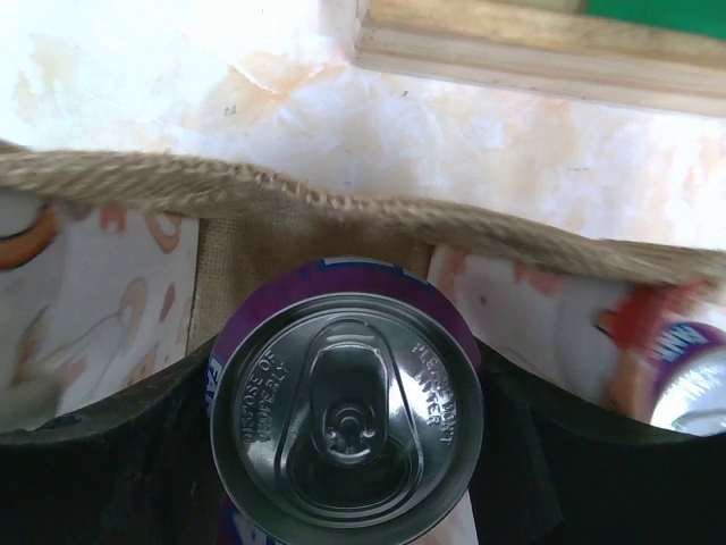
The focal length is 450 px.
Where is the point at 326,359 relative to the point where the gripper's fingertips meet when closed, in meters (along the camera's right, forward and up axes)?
(-0.004, -0.060, 0.004)

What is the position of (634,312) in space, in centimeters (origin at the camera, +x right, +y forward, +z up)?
(5.1, 8.3, -0.7)

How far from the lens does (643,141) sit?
9.82 inches

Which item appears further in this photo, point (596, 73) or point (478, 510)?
point (596, 73)

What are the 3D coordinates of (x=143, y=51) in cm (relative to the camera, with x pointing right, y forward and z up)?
(-10.2, 20.5, 10.4)

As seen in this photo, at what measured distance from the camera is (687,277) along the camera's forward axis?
0.254 ft

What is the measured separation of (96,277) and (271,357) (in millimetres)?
51

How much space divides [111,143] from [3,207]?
15.7cm

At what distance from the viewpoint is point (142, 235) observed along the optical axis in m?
0.13

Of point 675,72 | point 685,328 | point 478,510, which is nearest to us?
point 685,328

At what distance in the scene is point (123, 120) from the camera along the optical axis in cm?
20.6

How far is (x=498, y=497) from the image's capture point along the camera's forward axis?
93mm

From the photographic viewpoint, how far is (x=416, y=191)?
0.23 meters

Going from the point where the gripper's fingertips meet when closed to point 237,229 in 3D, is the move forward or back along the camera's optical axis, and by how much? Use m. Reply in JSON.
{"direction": "forward", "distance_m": 0.065}

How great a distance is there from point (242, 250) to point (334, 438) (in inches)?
5.69

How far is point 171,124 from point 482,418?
0.631 ft

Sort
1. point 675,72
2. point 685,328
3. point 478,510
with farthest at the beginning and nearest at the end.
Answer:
point 675,72 > point 478,510 > point 685,328

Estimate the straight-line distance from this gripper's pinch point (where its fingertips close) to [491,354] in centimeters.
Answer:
5.1

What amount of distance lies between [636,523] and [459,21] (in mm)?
181

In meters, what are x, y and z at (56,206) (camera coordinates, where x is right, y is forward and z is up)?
(-0.058, 0.083, 0.013)

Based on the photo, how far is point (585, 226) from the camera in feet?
0.81

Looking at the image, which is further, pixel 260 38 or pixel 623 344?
pixel 260 38

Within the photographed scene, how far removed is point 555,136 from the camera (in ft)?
0.79

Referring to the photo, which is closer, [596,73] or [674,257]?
[674,257]

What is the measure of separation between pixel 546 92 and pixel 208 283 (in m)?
0.20

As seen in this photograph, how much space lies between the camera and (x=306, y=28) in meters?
0.21

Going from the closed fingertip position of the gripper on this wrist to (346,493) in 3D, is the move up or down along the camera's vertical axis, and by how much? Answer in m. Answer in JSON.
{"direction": "down", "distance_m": 0.026}
